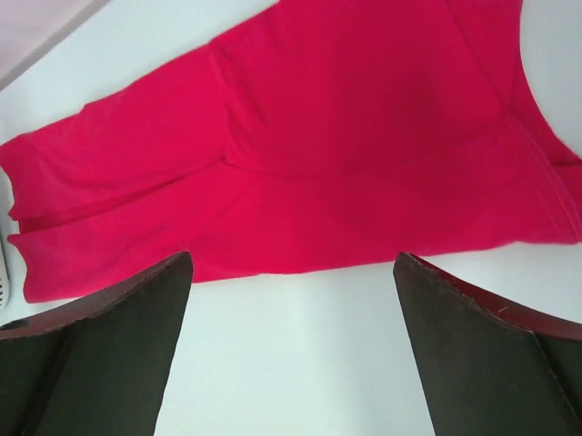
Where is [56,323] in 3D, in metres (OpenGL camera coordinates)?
(-0.051, -0.023, -0.074)

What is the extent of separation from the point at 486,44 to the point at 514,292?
0.17 meters

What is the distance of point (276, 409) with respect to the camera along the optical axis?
0.35 meters

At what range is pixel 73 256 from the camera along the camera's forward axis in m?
0.46

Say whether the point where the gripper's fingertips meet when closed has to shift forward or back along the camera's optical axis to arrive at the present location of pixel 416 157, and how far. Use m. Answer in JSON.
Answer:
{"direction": "forward", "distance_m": 0.108}

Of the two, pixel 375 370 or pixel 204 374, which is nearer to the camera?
pixel 375 370

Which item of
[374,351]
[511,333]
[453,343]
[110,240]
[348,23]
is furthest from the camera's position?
[110,240]

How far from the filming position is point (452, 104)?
0.24m

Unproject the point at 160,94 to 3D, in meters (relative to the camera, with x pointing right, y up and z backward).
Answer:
(-0.135, 0.122, -0.354)

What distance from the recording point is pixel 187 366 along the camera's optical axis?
0.41 meters

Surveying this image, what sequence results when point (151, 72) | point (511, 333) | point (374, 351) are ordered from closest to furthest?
point (511, 333) → point (374, 351) → point (151, 72)

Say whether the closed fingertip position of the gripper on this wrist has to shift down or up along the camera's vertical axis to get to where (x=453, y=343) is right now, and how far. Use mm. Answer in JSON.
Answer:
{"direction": "down", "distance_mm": 19}

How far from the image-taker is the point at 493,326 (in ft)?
0.25

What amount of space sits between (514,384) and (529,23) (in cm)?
23.8

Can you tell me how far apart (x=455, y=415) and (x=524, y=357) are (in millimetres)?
40

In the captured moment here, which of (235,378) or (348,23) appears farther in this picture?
(235,378)

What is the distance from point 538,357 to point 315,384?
29.9cm

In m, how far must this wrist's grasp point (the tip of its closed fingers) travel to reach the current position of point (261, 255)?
0.18

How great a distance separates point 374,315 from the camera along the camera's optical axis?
29.8 cm

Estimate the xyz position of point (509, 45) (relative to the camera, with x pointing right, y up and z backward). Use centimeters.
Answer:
(13.3, 10.5, -21.8)

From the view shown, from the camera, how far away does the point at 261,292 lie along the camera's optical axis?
349mm

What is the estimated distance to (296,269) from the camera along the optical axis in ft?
1.02

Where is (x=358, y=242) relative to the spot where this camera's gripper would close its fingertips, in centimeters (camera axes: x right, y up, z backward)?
(5.3, -0.5, -14.0)

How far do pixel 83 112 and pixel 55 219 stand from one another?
160 millimetres

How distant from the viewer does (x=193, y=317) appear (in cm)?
39.4

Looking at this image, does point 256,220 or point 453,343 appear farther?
point 256,220

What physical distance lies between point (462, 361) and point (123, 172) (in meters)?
0.40
